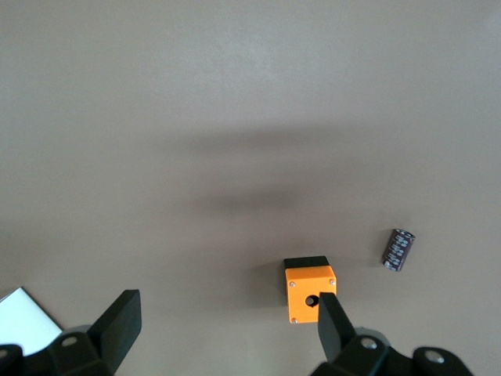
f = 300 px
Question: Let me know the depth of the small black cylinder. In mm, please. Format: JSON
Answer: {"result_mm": 469}

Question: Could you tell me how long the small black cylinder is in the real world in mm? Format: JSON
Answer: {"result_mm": 65}

